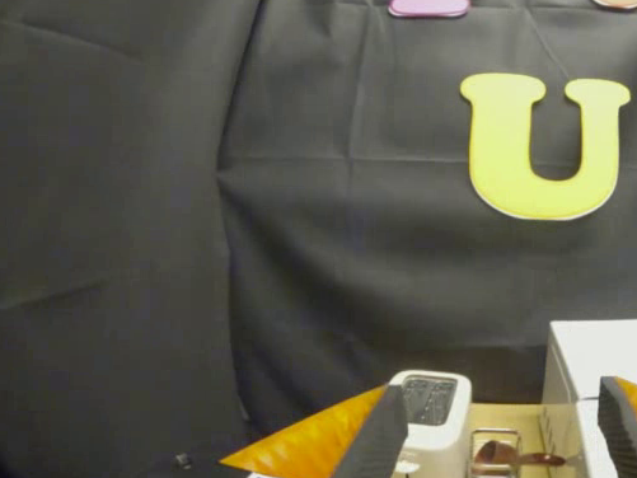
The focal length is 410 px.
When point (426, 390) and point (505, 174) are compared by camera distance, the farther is point (505, 174).
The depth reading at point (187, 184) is 77.1 cm.
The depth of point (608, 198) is 64.7 cm.
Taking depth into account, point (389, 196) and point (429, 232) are 11.0 cm apart.
